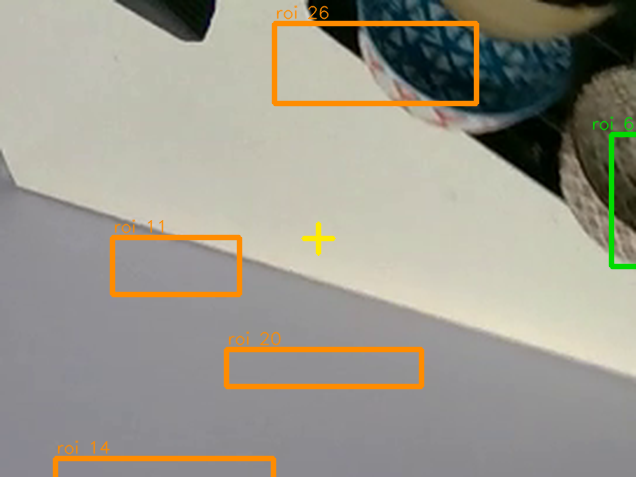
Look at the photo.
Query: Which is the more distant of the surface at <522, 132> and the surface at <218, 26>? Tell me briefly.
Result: Probably the surface at <218, 26>.
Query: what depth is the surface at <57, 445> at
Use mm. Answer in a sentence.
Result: That's 763 millimeters.
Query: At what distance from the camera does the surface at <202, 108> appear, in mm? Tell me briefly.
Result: About 781 millimeters.
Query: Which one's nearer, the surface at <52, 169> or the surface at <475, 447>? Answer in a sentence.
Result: The nearer one is the surface at <475, 447>.
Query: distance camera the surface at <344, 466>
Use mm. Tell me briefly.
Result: Maybe 703 millimeters.
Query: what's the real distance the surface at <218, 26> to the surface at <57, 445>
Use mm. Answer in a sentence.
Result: My estimate is 348 millimeters.
